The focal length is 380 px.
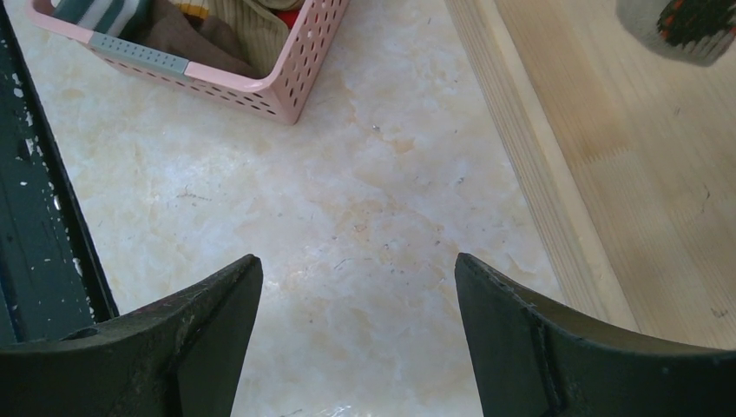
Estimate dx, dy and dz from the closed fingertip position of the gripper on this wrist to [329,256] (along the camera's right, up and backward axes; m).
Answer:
(-0.028, -0.017, -0.158)

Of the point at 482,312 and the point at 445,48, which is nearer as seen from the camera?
the point at 482,312

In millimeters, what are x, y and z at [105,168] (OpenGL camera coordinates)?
(-239, 38, -337)

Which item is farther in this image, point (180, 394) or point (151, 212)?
point (151, 212)

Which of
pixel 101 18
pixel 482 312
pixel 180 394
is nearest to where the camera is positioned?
pixel 180 394

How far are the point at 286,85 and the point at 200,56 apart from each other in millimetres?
70

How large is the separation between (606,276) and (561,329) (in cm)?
20.0

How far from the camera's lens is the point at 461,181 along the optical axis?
31.4cm

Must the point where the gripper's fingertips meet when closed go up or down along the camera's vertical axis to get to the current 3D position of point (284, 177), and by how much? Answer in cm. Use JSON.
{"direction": "up", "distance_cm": 4.9}

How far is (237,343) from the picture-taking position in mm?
121

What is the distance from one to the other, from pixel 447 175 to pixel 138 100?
0.29m

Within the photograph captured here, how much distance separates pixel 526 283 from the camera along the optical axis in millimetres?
293

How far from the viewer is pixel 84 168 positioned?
0.34 m

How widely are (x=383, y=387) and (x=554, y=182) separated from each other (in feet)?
0.64

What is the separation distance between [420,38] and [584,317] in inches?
12.46

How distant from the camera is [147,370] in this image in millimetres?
71

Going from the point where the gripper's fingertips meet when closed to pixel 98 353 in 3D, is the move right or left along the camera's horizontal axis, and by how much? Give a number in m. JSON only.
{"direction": "left", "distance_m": 0.038}

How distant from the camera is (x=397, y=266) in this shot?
302 millimetres

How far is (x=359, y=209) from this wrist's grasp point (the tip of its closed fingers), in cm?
16.7

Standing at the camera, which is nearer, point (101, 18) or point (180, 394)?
point (180, 394)

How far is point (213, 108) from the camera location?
0.34 meters

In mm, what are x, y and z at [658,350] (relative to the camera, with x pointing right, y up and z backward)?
(45, -22, -58)

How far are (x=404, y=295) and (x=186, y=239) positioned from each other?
190 millimetres

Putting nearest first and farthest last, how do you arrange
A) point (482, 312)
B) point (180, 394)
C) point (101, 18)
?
point (180, 394)
point (482, 312)
point (101, 18)

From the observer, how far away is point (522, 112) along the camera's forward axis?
27.1 cm

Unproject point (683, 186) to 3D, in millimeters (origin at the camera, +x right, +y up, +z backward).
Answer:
(252, 20, -296)

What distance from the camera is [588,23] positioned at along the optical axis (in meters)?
0.33
